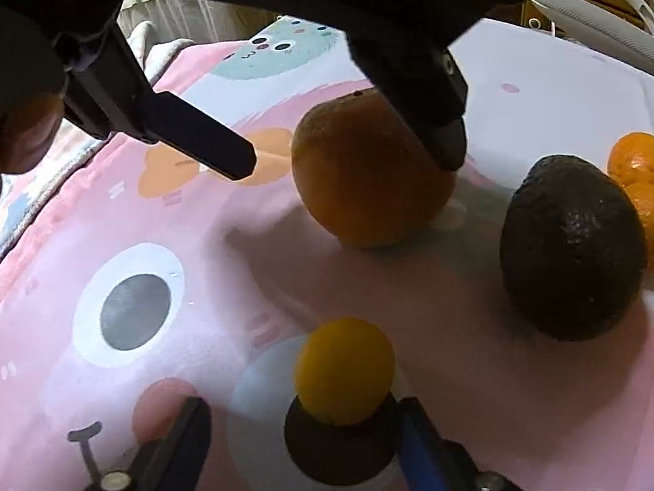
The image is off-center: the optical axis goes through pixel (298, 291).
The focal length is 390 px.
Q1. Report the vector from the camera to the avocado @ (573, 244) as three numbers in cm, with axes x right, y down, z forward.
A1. (8.0, -1.7, 9.6)

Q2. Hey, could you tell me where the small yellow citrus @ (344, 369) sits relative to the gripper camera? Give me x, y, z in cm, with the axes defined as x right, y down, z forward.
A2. (1.2, 1.9, 11.3)

